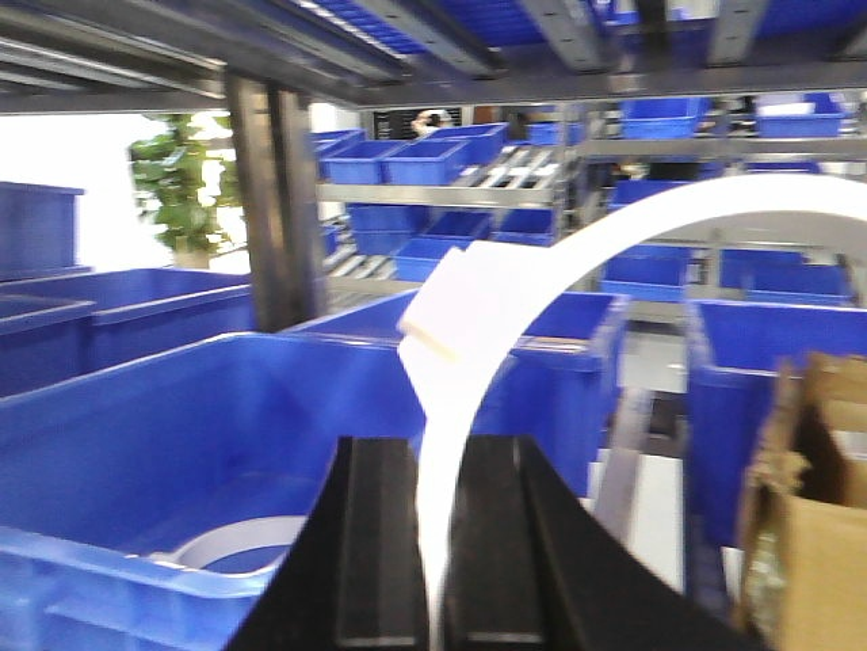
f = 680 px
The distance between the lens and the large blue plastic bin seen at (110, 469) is 57 cm.
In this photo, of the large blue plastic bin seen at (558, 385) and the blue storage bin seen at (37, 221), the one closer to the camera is the large blue plastic bin.
